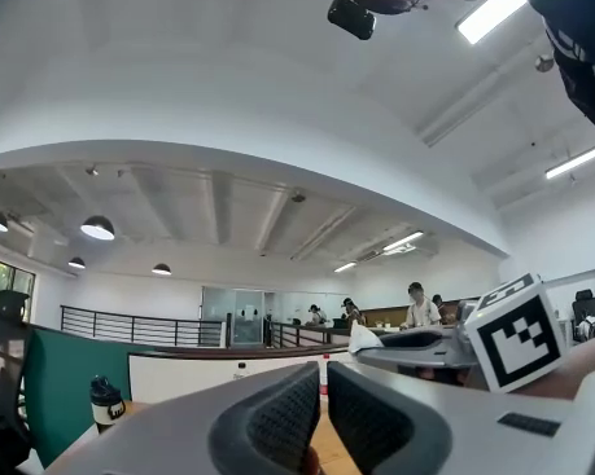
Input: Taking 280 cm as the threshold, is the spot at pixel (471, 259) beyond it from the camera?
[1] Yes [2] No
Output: 1
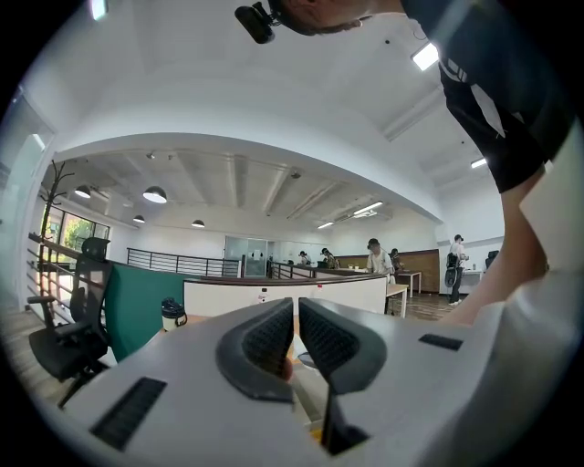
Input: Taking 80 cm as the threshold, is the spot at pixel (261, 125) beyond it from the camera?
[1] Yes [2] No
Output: 1
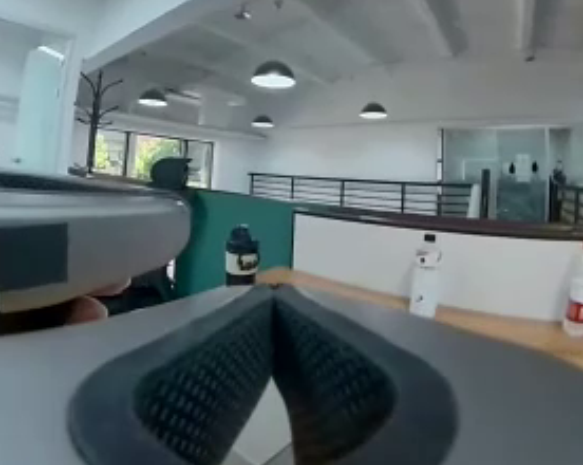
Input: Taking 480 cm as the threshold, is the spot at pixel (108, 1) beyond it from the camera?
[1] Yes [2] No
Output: 2
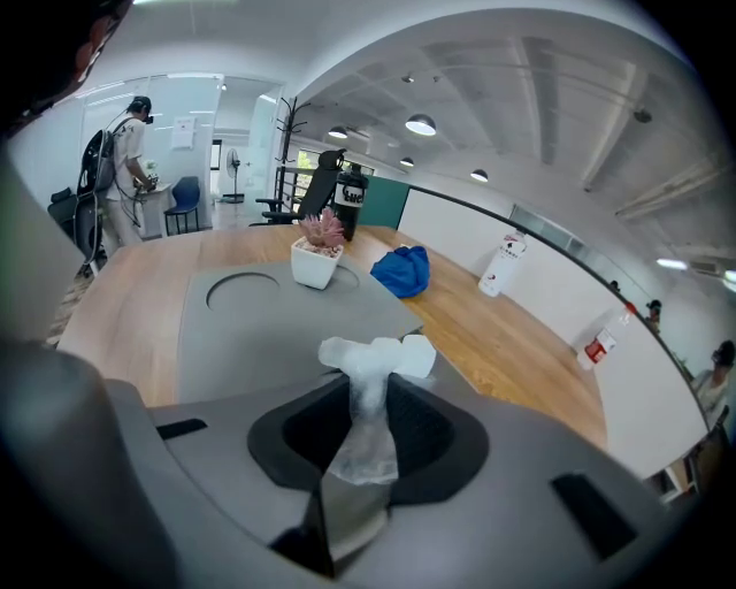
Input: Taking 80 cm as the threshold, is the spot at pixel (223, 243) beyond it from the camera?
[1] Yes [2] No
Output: 2
